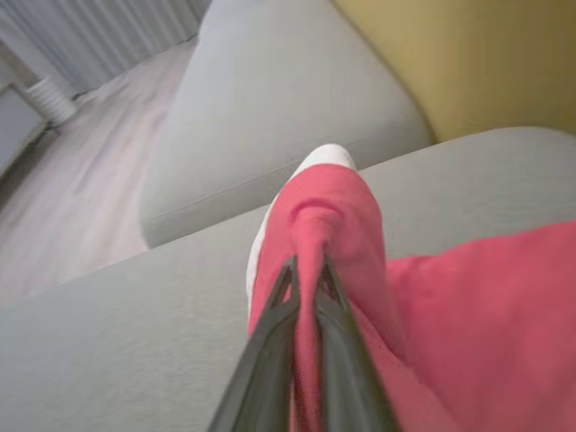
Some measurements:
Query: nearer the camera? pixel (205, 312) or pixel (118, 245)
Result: pixel (205, 312)
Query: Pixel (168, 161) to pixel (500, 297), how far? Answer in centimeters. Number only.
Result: 60
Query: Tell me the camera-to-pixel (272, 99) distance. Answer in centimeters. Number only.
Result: 59
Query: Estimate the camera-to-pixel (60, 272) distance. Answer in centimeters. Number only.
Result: 122
